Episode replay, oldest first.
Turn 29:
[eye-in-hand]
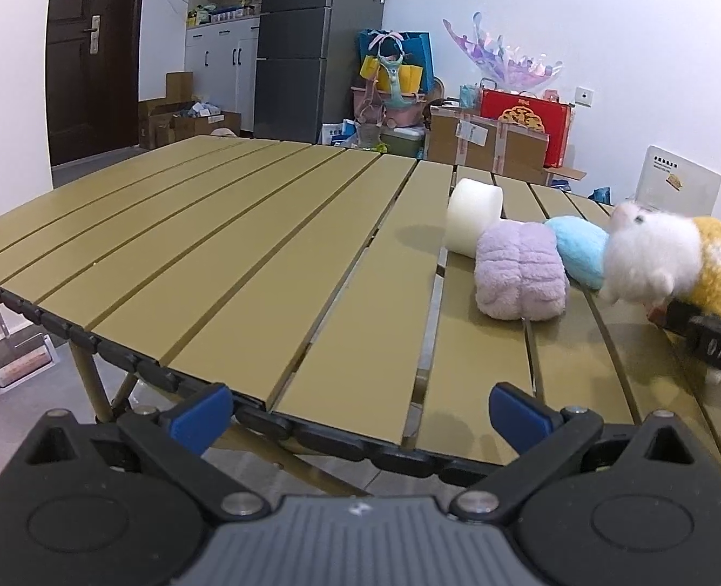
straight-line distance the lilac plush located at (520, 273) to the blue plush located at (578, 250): 107 mm
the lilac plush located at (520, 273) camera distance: 218 mm
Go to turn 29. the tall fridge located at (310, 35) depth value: 1835 mm
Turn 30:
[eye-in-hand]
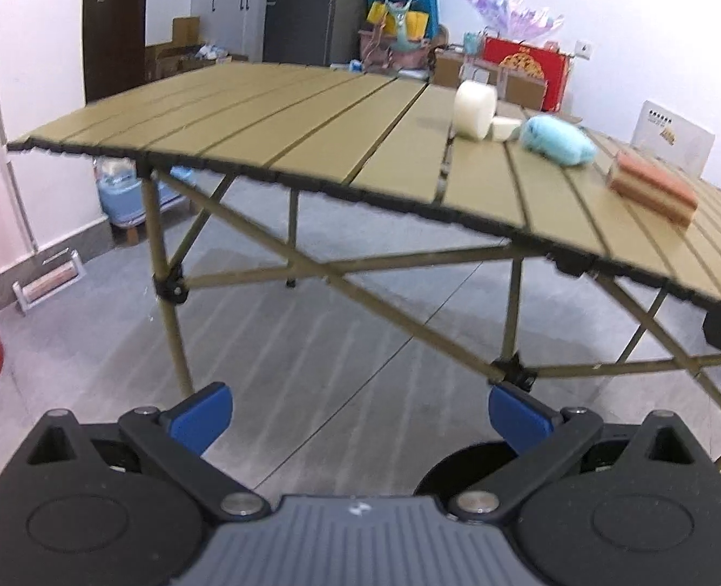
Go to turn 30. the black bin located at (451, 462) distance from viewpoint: 357 mm
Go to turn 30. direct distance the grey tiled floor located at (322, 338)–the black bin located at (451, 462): 522 mm
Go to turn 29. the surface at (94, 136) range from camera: 2532 mm
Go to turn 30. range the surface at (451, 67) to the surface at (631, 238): 1604 mm
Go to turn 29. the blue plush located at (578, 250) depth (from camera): 285 mm
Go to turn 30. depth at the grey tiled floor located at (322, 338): 847 mm
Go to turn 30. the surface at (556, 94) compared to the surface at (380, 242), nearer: The surface at (380, 242)
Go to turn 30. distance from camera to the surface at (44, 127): 340 mm
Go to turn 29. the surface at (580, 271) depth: 285 mm
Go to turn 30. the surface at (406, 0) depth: 1736 mm
